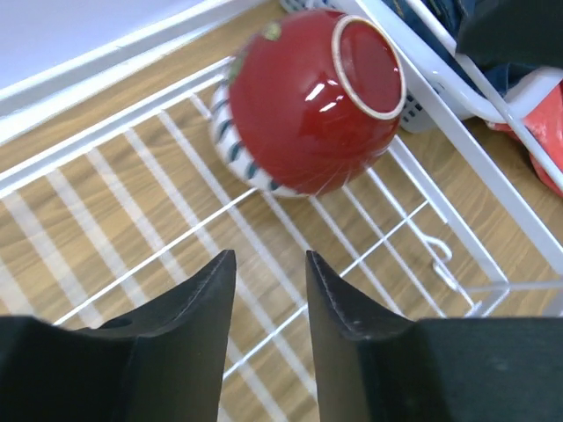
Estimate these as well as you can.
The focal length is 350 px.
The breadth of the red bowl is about 119 mm.
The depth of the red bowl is 176 mm.
